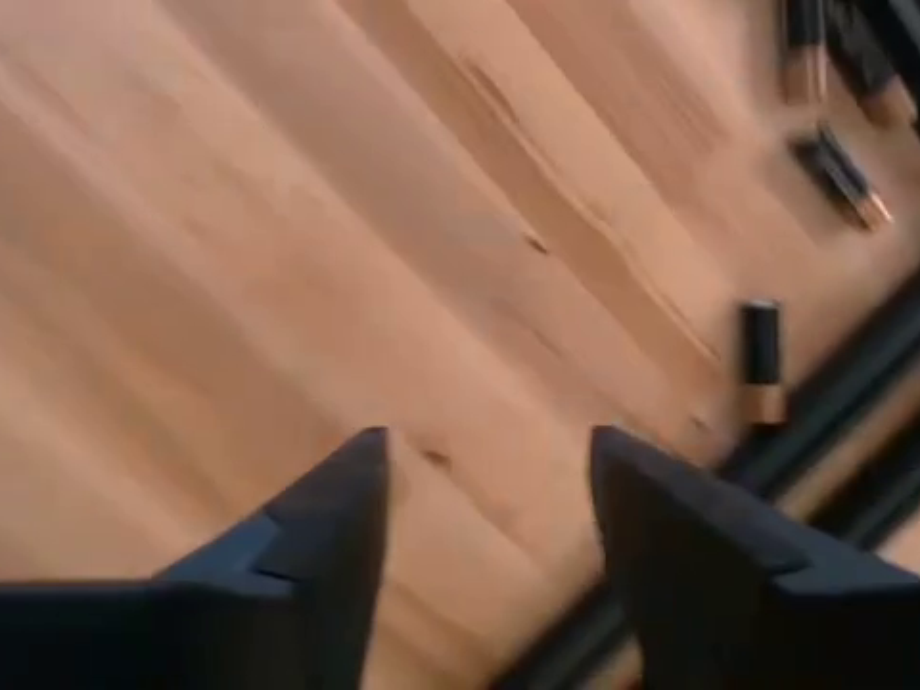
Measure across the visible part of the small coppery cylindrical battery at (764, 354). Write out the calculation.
Physical span ≈ 5.0 cm
Edge pixels: (764, 299), (764, 424)
Apparent span = 424 - 299 = 125 px
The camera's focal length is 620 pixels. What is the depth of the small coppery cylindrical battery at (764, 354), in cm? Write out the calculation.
Distance = focal length * physical span / apparent span = 620 * 5.0 / 125 = 24.8 cm
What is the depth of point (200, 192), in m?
0.21
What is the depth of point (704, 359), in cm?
25.1
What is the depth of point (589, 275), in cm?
23.6
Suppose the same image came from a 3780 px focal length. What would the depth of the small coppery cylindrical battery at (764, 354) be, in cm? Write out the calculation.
Distance = focal length * physical span / apparent span = 3780 * 5.0 / 125 = 151.2 cm
